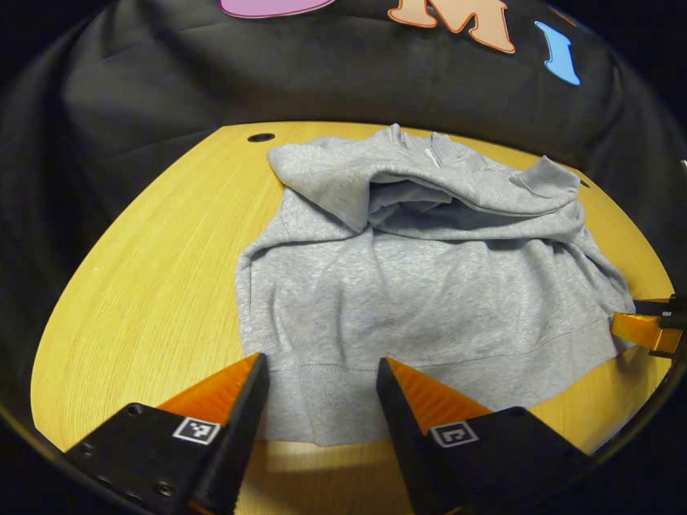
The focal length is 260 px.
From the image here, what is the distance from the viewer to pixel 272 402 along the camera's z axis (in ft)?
0.407

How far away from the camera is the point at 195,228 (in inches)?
9.35

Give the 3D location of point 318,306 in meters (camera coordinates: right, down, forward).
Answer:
(-0.016, 0.037, 0.170)

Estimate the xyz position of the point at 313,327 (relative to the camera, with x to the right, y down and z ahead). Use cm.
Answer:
(-1.9, 5.1, 15.9)

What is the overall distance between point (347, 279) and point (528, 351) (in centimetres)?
15.5

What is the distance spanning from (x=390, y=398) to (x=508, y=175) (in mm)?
373

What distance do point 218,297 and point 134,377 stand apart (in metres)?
0.102

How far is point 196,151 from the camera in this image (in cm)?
40.2

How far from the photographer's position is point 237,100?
460 millimetres

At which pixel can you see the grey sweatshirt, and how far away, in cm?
[423, 287], 19.0 cm

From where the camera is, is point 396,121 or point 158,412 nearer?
point 158,412

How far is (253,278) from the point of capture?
192 millimetres

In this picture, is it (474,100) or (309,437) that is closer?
(309,437)

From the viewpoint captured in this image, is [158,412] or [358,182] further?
[358,182]

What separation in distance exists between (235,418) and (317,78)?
24.79 inches

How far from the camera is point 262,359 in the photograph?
0.431 ft

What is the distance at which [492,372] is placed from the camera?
5.39 inches

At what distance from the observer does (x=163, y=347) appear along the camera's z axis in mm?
143
